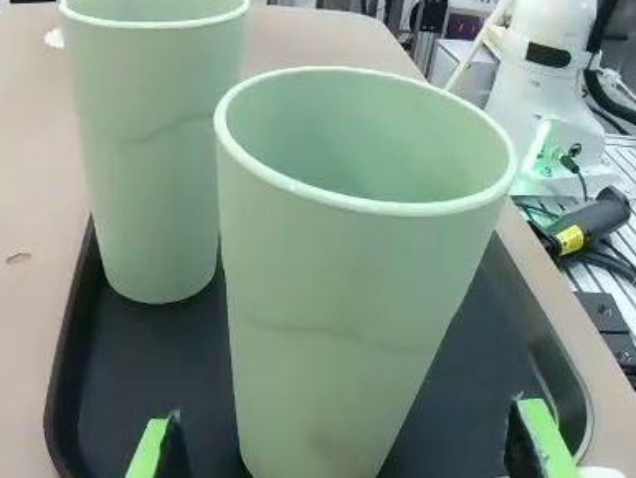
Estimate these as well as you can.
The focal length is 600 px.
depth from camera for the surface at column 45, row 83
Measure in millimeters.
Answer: Approximately 532 millimeters.
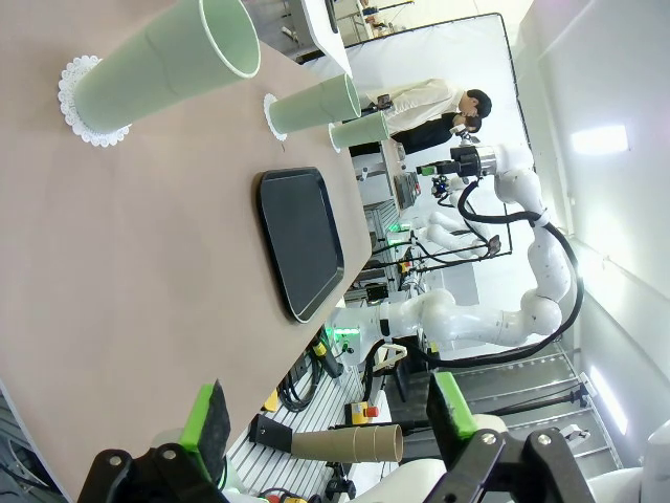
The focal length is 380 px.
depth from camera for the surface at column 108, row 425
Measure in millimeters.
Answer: Approximately 252 millimeters.
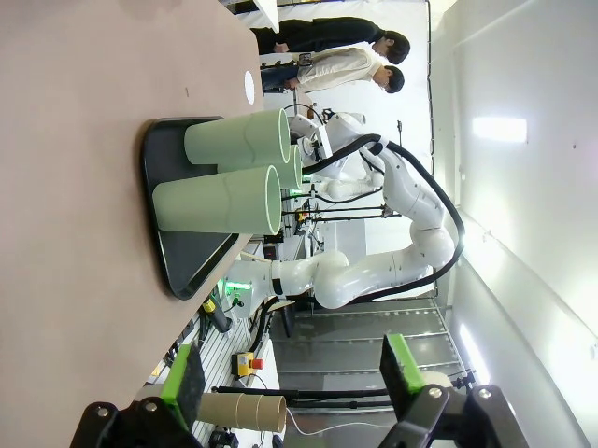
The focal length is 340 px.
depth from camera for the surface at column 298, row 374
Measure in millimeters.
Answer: Approximately 3850 millimeters.
